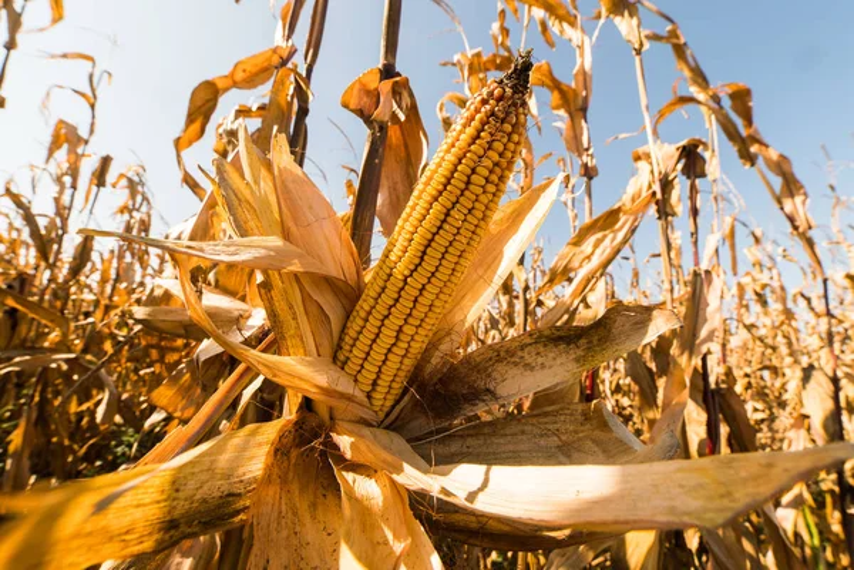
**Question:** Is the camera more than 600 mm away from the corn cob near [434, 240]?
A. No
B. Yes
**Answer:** A

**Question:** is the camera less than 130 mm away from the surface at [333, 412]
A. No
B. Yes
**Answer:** A

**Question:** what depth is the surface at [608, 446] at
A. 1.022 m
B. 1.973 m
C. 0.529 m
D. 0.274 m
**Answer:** D

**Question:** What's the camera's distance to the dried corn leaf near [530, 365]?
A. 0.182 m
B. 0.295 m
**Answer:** B

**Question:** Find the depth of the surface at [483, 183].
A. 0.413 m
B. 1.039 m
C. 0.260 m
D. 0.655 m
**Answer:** C

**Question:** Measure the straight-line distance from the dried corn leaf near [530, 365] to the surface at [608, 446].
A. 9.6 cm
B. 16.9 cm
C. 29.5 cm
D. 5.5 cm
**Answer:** D

